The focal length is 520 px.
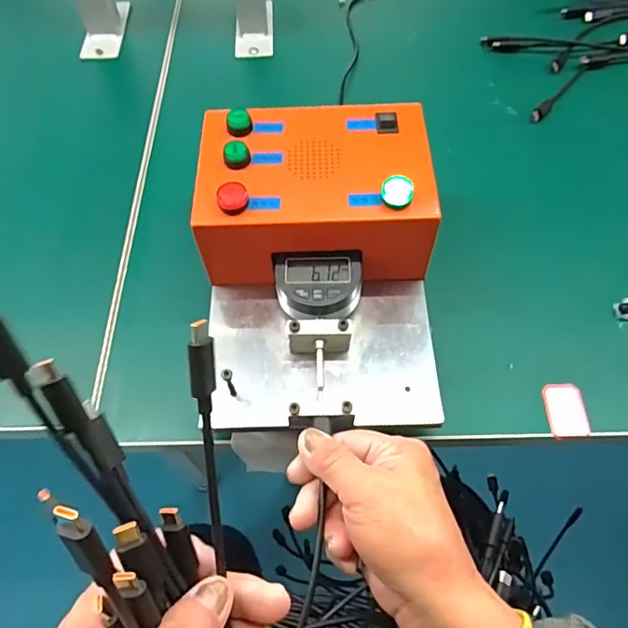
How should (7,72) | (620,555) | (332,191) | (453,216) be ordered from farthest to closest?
1. (620,555)
2. (7,72)
3. (453,216)
4. (332,191)

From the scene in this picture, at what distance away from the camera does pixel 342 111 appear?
36.1 cm

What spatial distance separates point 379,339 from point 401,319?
0.071ft

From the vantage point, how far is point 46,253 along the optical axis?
1.131 m

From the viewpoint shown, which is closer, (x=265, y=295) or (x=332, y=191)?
(x=332, y=191)

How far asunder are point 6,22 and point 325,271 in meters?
0.824

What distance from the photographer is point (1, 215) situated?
1042mm

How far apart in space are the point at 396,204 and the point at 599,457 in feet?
2.906

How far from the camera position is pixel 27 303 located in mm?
1171

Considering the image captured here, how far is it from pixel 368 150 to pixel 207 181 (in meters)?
0.107

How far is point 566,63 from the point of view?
513 mm

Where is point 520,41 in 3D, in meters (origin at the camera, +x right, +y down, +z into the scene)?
(0.211, -0.279, 0.532)

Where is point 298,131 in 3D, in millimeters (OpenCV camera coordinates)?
(-10, -122, 349)

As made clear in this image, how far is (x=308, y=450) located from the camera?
27.9cm

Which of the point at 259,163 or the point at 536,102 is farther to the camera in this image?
the point at 536,102

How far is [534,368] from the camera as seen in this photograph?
39.3cm

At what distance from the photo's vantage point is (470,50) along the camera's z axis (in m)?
0.534

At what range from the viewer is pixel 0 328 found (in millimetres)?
159

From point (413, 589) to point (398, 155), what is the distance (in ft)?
0.821

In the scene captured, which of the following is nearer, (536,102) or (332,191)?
(332,191)

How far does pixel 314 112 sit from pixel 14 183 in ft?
2.877

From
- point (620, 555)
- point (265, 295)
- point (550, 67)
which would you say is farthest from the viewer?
point (620, 555)

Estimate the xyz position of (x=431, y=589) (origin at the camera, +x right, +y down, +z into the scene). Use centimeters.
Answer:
(5.3, 12.4, 23.4)
